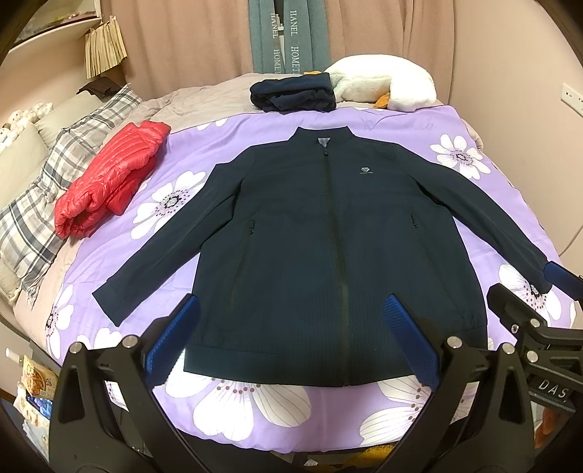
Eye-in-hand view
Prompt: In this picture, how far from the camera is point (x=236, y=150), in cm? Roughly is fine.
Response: 69cm

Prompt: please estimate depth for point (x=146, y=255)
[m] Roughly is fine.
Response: 0.40m

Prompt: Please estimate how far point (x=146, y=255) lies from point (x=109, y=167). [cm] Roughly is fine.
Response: 39cm

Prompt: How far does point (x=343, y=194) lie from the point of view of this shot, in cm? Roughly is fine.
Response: 48cm

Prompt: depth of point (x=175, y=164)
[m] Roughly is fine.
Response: 0.68m

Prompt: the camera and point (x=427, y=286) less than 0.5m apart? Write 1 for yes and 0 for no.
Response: 1

